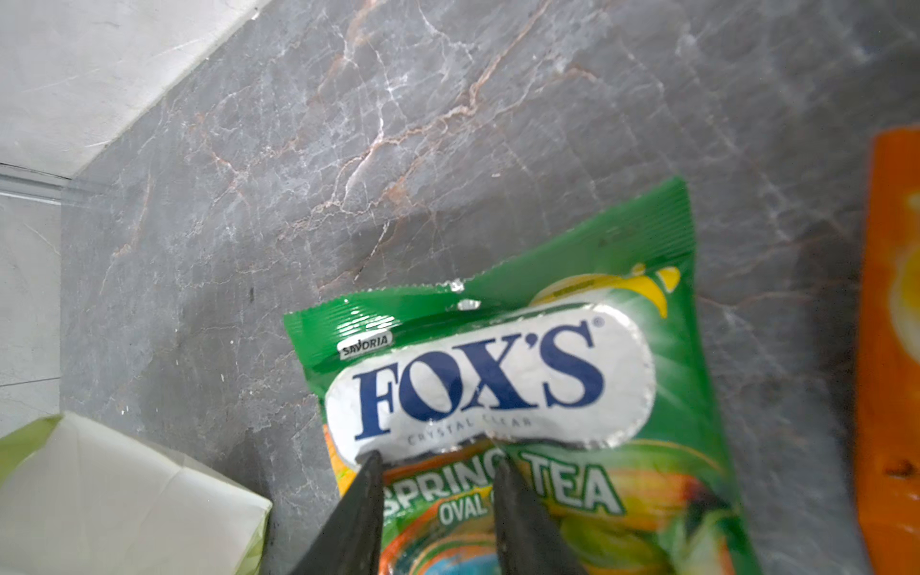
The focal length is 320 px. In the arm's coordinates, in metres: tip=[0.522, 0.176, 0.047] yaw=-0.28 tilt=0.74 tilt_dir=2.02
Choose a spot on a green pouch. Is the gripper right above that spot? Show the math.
Green pouch: at (497, 379)
Spot straight below the gripper: (436, 471)
Error right in the picture ≈ 0.021 m
Error up in the picture ≈ 0.028 m
Picture right, in the arm's axes = (cos(yaw), sin(yaw)) = (cos(-0.28), sin(-0.28)) = (0.961, -0.276)
Picture up, in the arm's axes = (-sin(yaw), cos(yaw)) = (0.276, 0.961)
Move = error right × picture right + error up × picture up = 0.021 × (0.961, -0.276) + 0.028 × (0.276, 0.961) = (0.028, 0.021) m
New position = tip + move = (0.522, 0.176) + (0.028, 0.021) = (0.550, 0.197) m
Length of the move = √(0.028² + 0.021²) = 0.035 m
Lined up (within 0.02 m)? 0.035 ≥ 0.02, so no
